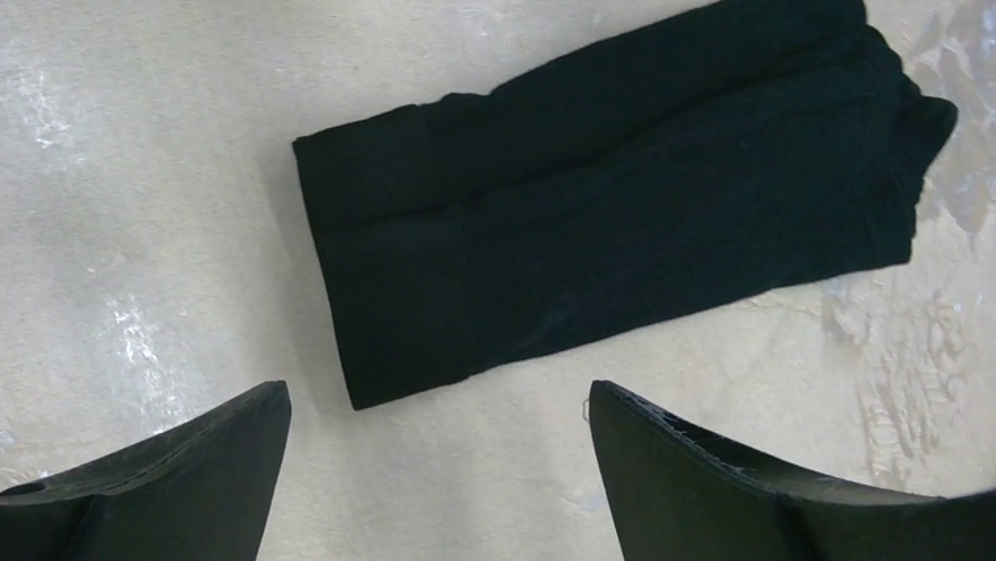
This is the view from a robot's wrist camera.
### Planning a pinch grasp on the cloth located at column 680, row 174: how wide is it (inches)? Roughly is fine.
4

